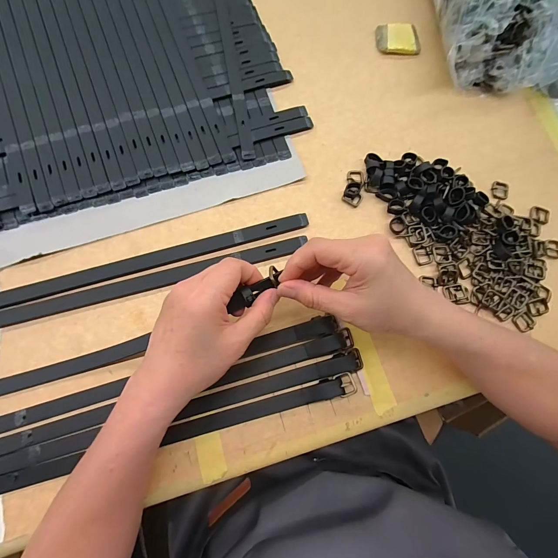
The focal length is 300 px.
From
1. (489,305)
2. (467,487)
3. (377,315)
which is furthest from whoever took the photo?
(467,487)

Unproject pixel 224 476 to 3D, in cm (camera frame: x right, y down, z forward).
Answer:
(-5.1, 18.4, 28.3)

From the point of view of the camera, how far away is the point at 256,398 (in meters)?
0.303

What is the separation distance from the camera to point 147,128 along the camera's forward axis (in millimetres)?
362

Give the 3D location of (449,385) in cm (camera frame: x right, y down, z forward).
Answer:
(17.8, 11.1, 31.6)

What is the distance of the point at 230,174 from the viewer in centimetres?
36.4

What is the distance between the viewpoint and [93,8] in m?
0.400

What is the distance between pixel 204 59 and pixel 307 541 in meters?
0.530

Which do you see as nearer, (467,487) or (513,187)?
(513,187)

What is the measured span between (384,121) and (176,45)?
0.288 m

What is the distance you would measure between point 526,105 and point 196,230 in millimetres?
476

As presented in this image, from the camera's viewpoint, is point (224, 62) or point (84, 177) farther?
point (224, 62)

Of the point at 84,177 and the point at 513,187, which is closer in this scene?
the point at 84,177

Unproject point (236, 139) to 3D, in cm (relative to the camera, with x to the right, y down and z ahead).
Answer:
(-5.1, -16.9, 36.6)

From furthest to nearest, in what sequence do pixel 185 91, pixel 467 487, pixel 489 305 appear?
pixel 467 487 > pixel 185 91 > pixel 489 305

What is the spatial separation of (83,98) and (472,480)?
1046 millimetres

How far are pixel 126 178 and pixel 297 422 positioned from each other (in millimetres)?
323

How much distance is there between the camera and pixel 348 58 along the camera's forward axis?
41.8 centimetres

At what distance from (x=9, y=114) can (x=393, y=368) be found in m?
0.526

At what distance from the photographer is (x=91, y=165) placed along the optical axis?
346 millimetres

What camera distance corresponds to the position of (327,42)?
0.421 m

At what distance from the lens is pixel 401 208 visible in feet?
1.175

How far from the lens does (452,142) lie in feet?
1.301
